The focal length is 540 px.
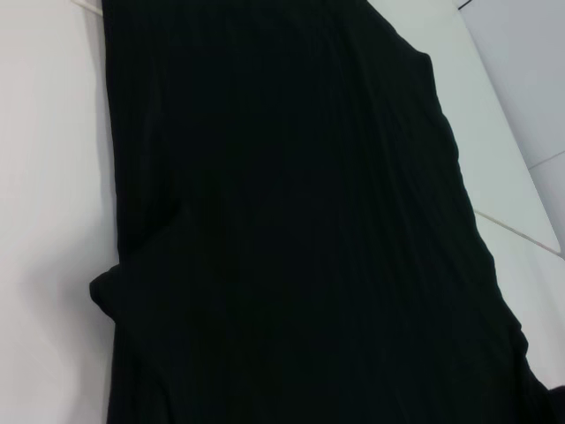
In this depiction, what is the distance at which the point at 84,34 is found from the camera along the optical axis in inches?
12.36

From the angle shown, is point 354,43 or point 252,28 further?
point 354,43

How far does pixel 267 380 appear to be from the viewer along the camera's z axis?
29.1cm

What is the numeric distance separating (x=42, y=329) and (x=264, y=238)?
0.151 m

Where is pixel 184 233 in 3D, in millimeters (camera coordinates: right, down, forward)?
(-49, 10, 290)

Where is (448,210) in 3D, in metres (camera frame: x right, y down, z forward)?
(0.187, -0.005, 0.587)

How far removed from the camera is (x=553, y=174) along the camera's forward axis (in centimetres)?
94.4

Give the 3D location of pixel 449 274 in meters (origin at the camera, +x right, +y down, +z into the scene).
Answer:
(0.167, 0.057, 0.521)

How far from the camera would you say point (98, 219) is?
26.6cm

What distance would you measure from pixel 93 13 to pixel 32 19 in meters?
0.046

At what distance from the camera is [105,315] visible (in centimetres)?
24.6

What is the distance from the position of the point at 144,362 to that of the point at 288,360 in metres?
0.100

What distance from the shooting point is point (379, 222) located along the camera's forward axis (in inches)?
18.30

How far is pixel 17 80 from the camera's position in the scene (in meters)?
0.267

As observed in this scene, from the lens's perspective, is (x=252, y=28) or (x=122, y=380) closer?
(x=122, y=380)

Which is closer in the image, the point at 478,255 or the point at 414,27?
the point at 478,255

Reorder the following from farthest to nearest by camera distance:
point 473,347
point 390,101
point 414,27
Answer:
point 414,27 > point 390,101 > point 473,347

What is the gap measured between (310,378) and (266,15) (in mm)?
322

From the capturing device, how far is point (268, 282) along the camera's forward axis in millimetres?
327

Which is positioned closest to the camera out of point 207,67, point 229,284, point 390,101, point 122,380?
point 122,380

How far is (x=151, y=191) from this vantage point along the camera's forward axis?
0.289 metres

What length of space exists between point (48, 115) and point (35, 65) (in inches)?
1.15

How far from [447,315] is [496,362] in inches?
3.10
